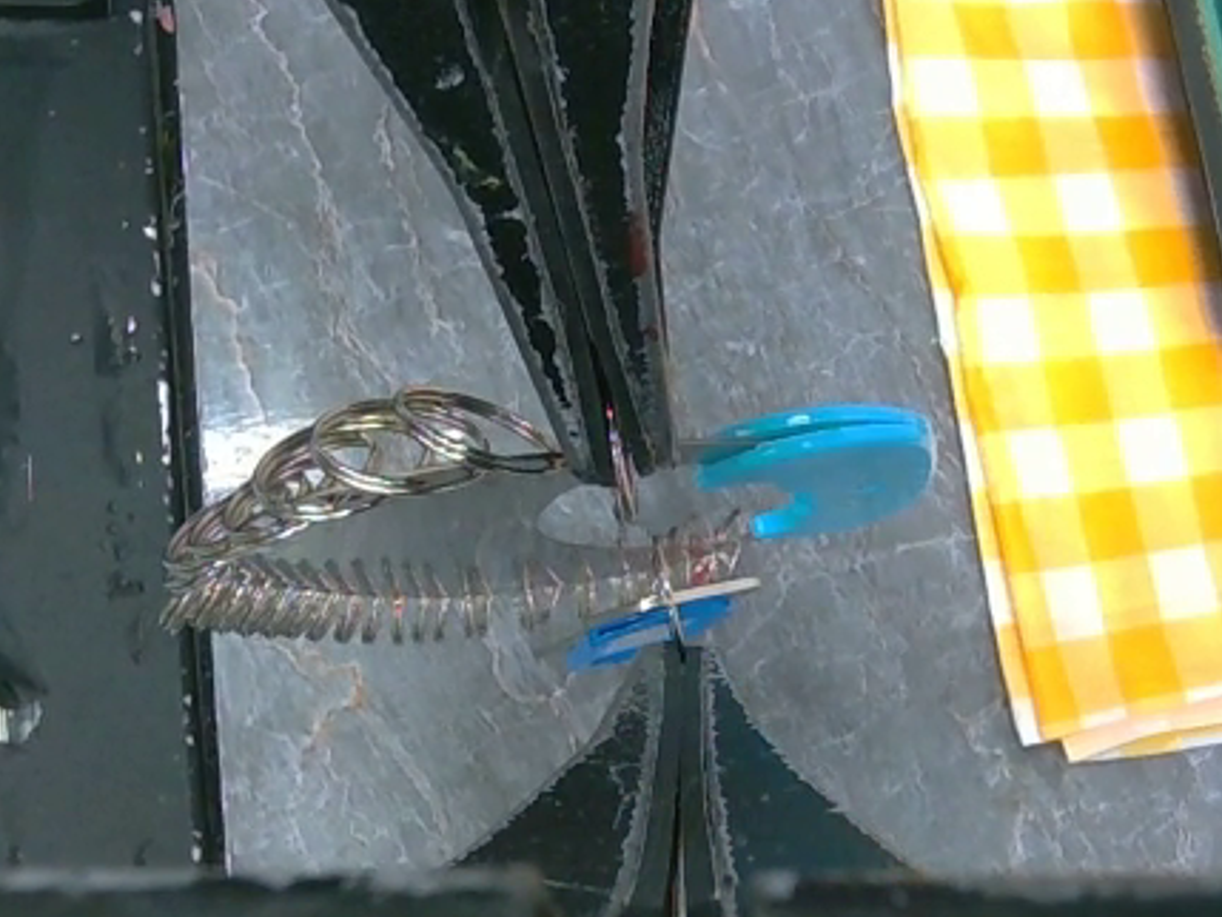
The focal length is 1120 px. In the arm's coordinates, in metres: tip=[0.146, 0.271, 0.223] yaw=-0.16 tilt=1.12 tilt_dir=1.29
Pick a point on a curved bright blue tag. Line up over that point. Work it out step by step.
Curved bright blue tag: at (853, 465)
Where the gripper would land: (525, 738)
Gap right in the image ≈ 0.025 m
Gap up in the image ≈ 0.030 m
Image right, in the arm's axes = (cos(yaw), sin(yaw)) = (cos(-0.16), sin(-0.16)) = (0.987, -0.159)
Image up, in the arm's axes = (-sin(yaw), cos(yaw)) = (0.159, 0.987)
Move = gap right × image right + gap up × image up = 0.025 × (0.987, -0.159) + 0.030 × (0.159, 0.987) = (0.029, 0.026) m
New position = tip + move = (0.146, 0.271) + (0.029, 0.026) = (0.175, 0.297) m
Length of the move = √(0.029² + 0.026²) = 0.039 m
Lined up before moving (within 0.02 m)? 0.039 ≥ 0.02, so no
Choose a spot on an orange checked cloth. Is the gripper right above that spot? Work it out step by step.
Orange checked cloth: at (1194, 585)
Where the gripper would land: (525, 738)
Gap right in the image ≈ 0.241 m
Gap up in the image ≈ 0.056 m
Image right, in the arm's axes = (cos(yaw), sin(yaw)) = (cos(-0.16), sin(-0.16)) = (0.987, -0.159)
Image up, in the arm's axes = (-sin(yaw), cos(yaw)) = (0.159, 0.987)
Move = gap right × image right + gap up × image up = 0.241 × (0.987, -0.159) + 0.056 × (0.159, 0.987) = (0.247, 0.017) m
New position = tip + move = (0.146, 0.271) + (0.247, 0.017) = (0.393, 0.288) m
Length of the move = √(0.247² + 0.017²) = 0.248 m
Lined up (within 0.02 m)? 0.248 ≥ 0.02, so no
